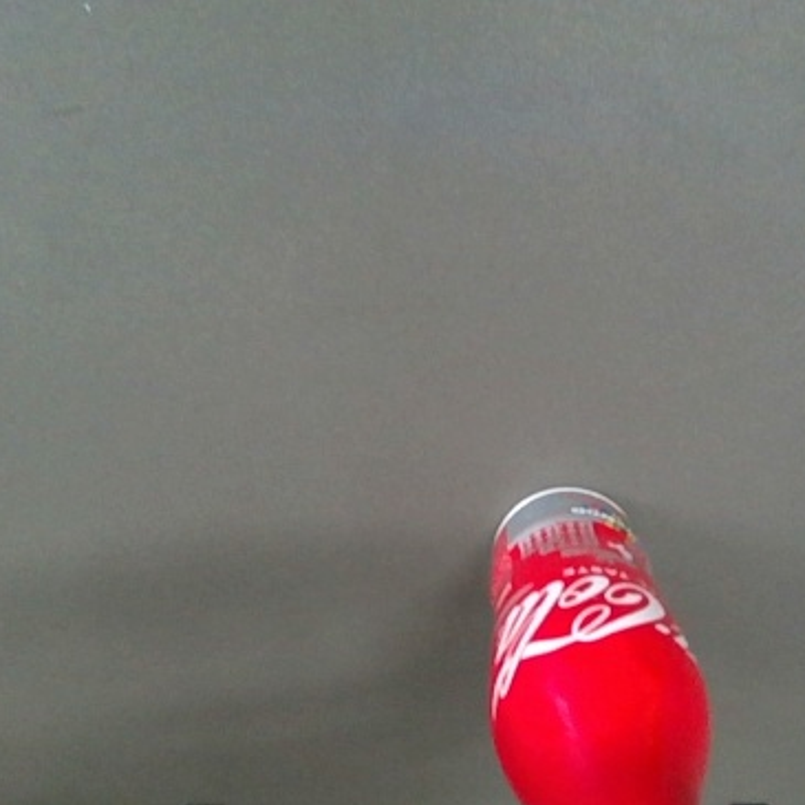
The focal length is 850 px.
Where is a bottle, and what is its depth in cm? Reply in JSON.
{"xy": [603, 735], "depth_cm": 15.6}
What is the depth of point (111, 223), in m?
0.261
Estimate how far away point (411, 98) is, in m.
0.258
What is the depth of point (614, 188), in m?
0.270
